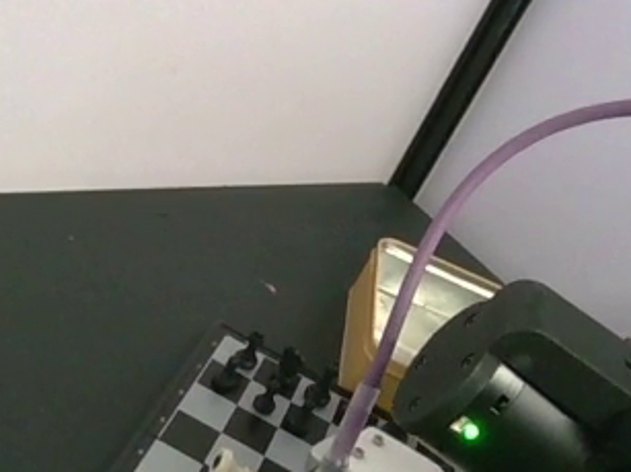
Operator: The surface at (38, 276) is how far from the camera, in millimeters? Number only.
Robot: 579
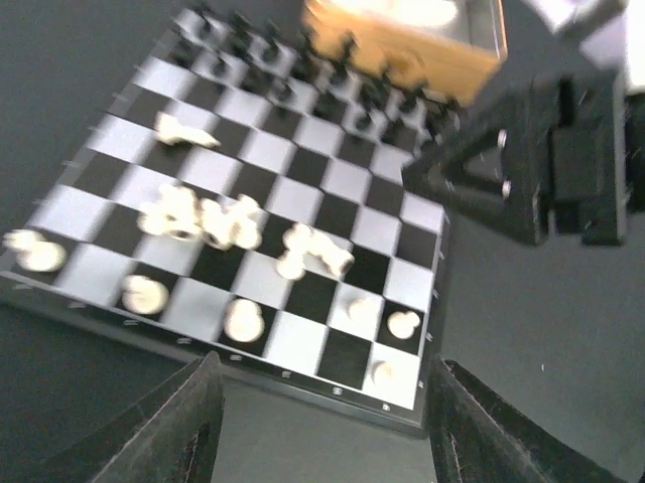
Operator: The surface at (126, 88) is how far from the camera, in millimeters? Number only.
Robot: 290
